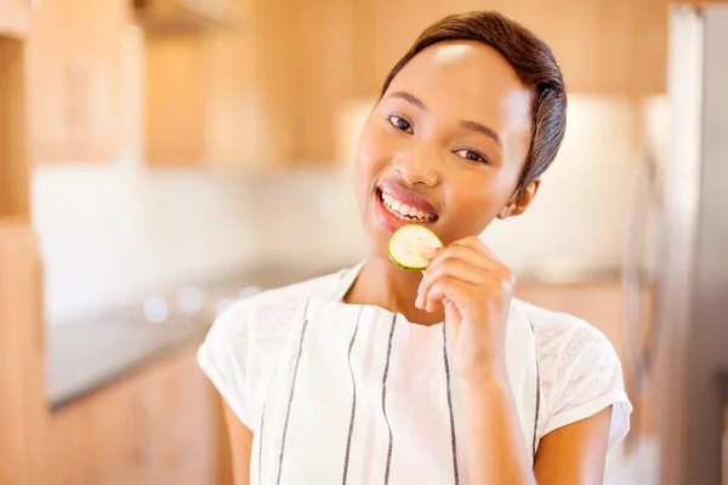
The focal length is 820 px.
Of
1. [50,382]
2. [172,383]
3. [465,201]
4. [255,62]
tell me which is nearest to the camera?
[465,201]

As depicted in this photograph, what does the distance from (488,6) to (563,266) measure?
1.26 m

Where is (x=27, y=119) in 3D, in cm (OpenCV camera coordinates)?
(-65, -24, 159)

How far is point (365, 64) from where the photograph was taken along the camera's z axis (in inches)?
148

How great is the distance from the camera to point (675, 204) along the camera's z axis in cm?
196

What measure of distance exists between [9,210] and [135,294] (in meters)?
1.31

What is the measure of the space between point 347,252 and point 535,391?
11.1 ft

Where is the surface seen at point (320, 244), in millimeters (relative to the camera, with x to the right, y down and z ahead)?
(-221, 9, 4215)

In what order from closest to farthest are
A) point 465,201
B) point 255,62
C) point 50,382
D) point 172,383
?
1. point 465,201
2. point 50,382
3. point 172,383
4. point 255,62

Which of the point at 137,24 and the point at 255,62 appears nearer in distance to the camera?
the point at 137,24

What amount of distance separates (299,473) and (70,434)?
3.56 ft

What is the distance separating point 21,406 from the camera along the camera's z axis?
155 centimetres

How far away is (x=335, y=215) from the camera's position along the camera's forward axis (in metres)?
4.20

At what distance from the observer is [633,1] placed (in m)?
3.62

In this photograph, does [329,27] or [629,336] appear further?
[329,27]

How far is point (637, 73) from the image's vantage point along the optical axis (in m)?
3.62

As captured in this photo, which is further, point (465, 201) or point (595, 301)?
point (595, 301)

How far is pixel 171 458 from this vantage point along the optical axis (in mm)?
2207

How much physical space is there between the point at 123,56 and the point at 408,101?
1411 mm

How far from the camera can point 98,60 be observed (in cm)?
192

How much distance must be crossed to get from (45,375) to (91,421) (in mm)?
231

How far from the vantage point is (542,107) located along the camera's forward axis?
2.77 feet

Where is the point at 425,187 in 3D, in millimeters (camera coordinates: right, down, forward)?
(61, -55, 815)
